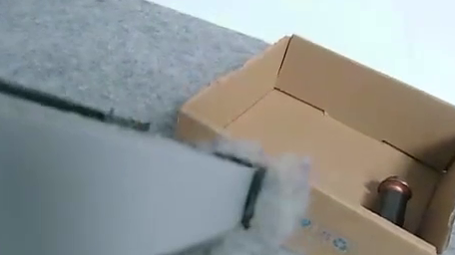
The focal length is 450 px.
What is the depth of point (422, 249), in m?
0.211
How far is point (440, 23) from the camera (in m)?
0.390
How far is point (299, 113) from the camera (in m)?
0.366
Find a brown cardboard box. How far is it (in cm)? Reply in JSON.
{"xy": [302, 100], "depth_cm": 37.9}
